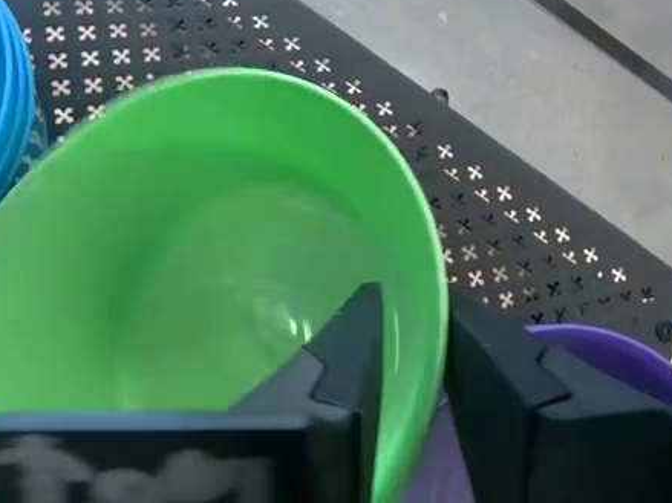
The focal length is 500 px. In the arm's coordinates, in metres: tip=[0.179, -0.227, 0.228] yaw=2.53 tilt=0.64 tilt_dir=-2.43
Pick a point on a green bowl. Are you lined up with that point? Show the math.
Green bowl: at (192, 259)
Spot straight below the gripper: (419, 309)
Gap right in the image ~ -0.056 m
Gap up in the image ~ 0.017 m
Image right, in the arm's axes = (cos(yaw), sin(yaw)) = (cos(2.53), sin(2.53)) = (-0.819, 0.574)
Image up, in the arm's axes = (-sin(yaw), cos(yaw)) = (-0.574, -0.819)
Move = gap right * image right + gap up * image up = -0.056 * (-0.819, 0.574) + 0.017 * (-0.574, -0.819) = (0.036, -0.046) m
New position = tip + move = (0.179, -0.227) + (0.036, -0.046) = (0.215, -0.273) m
Length of the move = sqrt(0.036**2 + (-0.046)**2) = 0.058 m
Lined up (within 0.02 m)? 0.058 >= 0.02, so no
